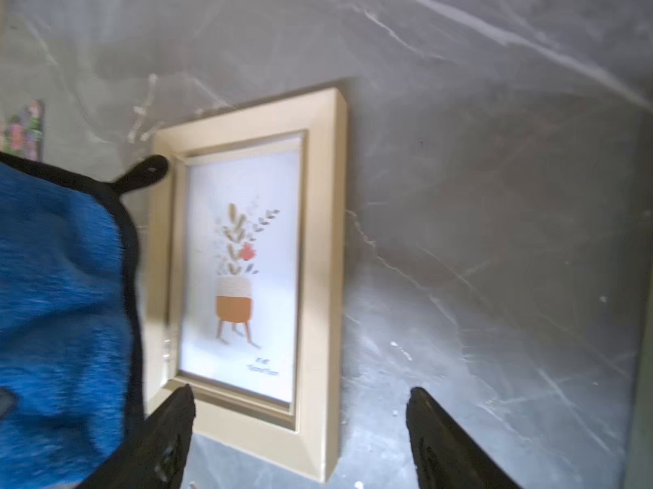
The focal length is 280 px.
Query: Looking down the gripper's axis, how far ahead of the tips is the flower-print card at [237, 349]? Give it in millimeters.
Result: About 79 millimeters
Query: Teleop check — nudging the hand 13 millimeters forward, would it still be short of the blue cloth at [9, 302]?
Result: Yes
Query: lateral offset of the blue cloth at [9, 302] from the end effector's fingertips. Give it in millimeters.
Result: Left by 120 millimeters
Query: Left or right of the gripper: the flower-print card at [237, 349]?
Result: Left
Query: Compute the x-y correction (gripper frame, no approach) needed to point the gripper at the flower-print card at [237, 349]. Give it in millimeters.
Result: Left by 36 millimeters, down by 59 millimeters
